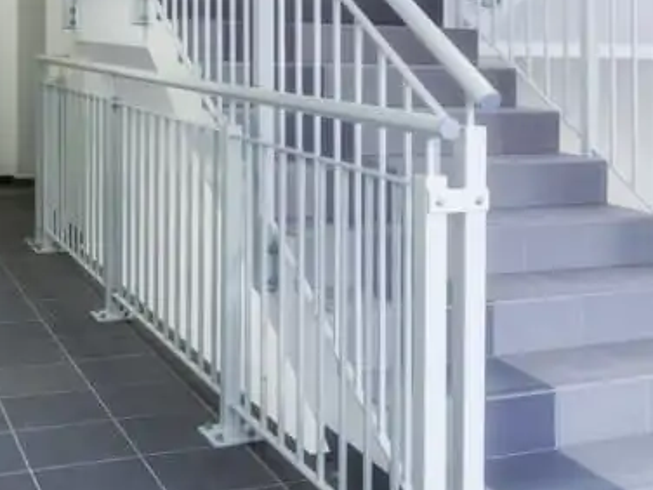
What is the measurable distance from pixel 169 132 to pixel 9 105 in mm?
4898

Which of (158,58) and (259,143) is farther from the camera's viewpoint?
(158,58)

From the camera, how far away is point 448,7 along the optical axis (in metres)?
4.79

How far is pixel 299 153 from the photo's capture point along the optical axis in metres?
2.56

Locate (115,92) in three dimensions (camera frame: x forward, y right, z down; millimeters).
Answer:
(4395, -806, -581)

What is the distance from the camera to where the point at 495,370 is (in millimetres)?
2840

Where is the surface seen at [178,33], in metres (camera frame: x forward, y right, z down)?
(3.87, -0.50, -0.71)

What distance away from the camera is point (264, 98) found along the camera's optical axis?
2747 millimetres

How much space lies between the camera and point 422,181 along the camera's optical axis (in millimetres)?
2029

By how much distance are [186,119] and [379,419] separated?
5.08 feet

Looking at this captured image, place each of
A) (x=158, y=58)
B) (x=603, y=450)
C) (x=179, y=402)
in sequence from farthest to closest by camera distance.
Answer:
(x=158, y=58) > (x=179, y=402) > (x=603, y=450)

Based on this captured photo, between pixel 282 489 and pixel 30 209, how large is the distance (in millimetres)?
4746

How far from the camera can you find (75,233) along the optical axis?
537 centimetres

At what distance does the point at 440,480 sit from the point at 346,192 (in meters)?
0.61

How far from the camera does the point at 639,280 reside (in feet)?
10.8

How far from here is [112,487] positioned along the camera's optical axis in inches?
108

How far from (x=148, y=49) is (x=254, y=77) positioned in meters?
1.07

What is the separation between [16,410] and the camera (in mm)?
3290

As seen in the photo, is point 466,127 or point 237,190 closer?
point 466,127

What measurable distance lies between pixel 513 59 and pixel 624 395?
5.68ft

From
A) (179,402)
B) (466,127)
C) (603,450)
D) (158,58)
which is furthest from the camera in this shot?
(158,58)

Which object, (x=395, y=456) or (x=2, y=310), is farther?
(x=2, y=310)

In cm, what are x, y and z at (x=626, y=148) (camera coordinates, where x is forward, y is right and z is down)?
(448, 115, -37)
